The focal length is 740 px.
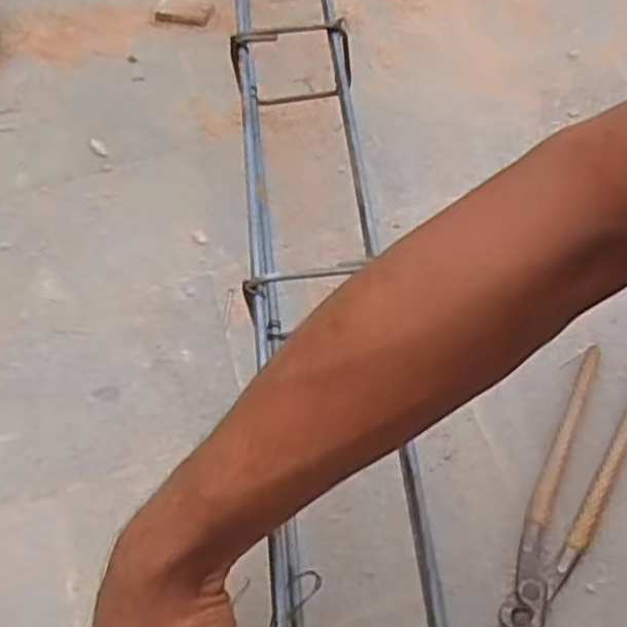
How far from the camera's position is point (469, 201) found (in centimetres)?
28.4

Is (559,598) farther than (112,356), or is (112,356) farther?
(112,356)

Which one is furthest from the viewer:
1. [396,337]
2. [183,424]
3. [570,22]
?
[570,22]

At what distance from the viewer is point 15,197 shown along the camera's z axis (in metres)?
0.73

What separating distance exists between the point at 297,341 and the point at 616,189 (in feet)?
0.47

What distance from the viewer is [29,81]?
2.647ft

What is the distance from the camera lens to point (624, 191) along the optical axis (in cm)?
24.5

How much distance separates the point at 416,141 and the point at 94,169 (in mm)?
309

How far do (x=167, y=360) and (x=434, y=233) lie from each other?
38.2cm

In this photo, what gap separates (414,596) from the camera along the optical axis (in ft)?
1.65

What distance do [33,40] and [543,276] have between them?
749 millimetres

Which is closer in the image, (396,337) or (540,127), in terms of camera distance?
(396,337)

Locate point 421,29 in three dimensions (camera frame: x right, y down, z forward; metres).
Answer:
(0.121, -0.320, 0.797)

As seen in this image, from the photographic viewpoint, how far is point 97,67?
2.662ft

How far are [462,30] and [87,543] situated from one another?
2.032 feet

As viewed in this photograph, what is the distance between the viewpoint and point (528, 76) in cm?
74.3

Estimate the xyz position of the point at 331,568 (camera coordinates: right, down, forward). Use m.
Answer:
(0.015, 0.171, 0.521)

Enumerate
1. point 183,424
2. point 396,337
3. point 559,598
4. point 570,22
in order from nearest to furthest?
point 396,337, point 559,598, point 183,424, point 570,22

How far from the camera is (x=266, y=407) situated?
319 millimetres

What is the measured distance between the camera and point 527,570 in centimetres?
48.8

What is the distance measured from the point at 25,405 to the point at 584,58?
0.63 metres

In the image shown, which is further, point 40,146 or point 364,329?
point 40,146

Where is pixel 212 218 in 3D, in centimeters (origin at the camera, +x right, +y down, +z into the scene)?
(-8.9, -8.9, 68.8)
